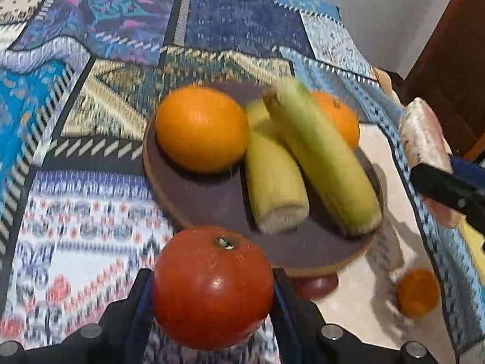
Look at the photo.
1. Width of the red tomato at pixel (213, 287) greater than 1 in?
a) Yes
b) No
a
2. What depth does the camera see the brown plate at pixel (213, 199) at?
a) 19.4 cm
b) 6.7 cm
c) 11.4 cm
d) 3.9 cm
a
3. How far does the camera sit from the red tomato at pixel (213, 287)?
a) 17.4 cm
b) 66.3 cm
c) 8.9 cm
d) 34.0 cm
c
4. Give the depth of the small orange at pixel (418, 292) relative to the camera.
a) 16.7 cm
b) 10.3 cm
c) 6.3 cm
a
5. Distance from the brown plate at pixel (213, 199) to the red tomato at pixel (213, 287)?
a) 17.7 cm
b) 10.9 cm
b
